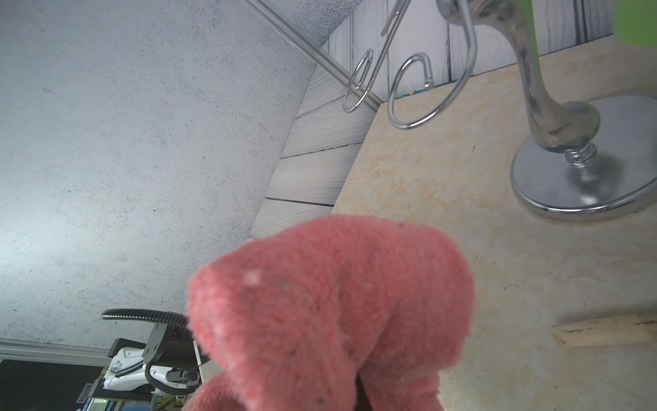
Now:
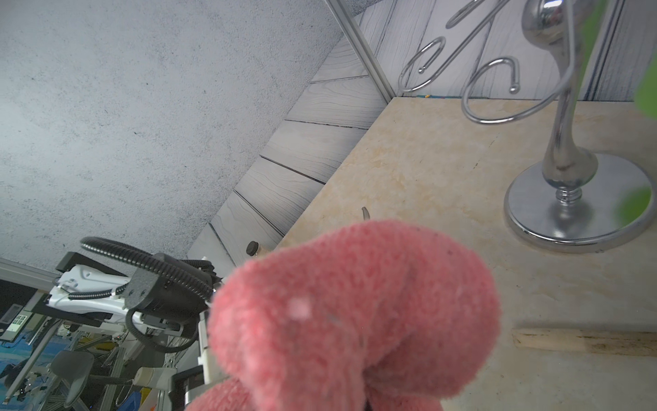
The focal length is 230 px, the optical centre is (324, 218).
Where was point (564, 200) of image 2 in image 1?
[577, 162]
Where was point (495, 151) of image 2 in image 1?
[491, 128]
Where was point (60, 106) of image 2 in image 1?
[92, 206]
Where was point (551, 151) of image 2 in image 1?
[532, 119]
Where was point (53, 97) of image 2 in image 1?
[86, 201]
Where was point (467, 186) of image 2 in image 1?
[469, 173]
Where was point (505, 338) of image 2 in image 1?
[549, 338]
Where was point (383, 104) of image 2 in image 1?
[372, 113]
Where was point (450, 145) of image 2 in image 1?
[443, 135]
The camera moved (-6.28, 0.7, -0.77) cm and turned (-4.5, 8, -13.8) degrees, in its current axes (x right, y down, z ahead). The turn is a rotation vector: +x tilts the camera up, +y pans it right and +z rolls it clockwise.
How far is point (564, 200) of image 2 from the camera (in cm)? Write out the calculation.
Match in image 1: (577, 162)
Lens distortion: small
With the camera's turn undone = (577, 162) rotated by (4.5, -8, 13.8) degrees = (524, 203)
Disparity in x = 524 - 564 = -40 px
Pixels from centre = 524 - 324 = 200 px
Depth = (focal length * move right - pixels from centre * move ahead) / disparity = (230 * (-6.28) - 200 * (-0.77)) / (-40) = (-1444.4 - (-154)) / (-40) = -1290.4 / (-40) = 32.3 cm
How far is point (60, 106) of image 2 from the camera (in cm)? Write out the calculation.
Match in image 1: (92, 206)
Lens distortion: small, but non-square pixels can throw off triangulation
Depth: about 47.9 cm
